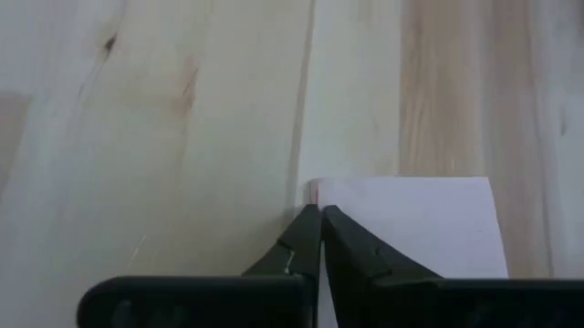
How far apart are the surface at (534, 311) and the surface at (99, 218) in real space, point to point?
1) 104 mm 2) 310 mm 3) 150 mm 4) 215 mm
1)
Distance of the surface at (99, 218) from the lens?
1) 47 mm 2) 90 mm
2)
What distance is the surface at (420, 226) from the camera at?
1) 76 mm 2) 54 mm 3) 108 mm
3)
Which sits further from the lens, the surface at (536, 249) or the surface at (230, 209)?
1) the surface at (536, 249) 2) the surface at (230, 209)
1)
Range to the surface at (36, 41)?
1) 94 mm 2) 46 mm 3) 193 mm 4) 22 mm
1)
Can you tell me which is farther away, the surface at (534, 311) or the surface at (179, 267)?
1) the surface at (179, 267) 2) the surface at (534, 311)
1)
